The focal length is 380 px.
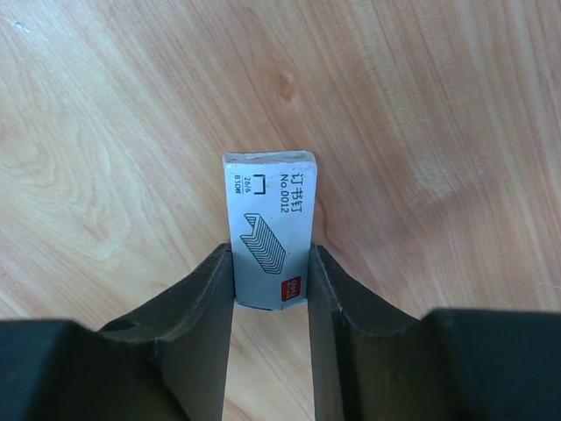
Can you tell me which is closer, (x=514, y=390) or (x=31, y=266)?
(x=514, y=390)

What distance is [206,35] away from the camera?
0.391 ft

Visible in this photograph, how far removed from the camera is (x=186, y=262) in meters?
0.152

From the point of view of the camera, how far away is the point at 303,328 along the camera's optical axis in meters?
0.170

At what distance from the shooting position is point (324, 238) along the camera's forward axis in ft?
0.498

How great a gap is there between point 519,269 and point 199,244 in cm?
13.7

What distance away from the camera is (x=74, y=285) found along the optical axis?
15.3 cm

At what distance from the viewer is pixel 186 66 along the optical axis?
4.82 inches

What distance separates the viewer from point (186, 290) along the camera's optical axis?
0.095 meters

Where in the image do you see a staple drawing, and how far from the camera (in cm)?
[264,243], 12.9 cm

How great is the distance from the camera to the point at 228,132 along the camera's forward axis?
132mm

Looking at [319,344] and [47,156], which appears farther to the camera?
[47,156]

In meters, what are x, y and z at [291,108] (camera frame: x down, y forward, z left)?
(-0.035, 0.130, -0.004)

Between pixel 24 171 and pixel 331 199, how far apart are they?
11.4cm

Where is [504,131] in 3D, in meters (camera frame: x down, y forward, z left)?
(-0.029, 0.139, -0.082)

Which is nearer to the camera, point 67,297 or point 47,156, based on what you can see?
point 47,156

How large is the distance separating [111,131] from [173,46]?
0.119 feet

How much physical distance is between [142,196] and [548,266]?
172 millimetres
